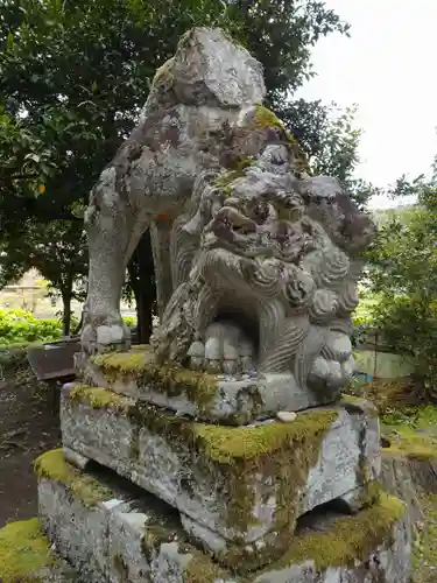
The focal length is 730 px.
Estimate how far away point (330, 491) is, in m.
1.626
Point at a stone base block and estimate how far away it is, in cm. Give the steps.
Location: (228, 466)
Edges: (63, 441), (373, 487)
Size in pixels = √((373 - 63)² + (487 - 441)²) = 313 px
Real size ≈ 67.2 cm
Distance from the camera = focal length · real size / size in pixels = 730 · 67.2 / 313 = 156.7 cm
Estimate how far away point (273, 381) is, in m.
1.586
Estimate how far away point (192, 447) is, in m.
1.525
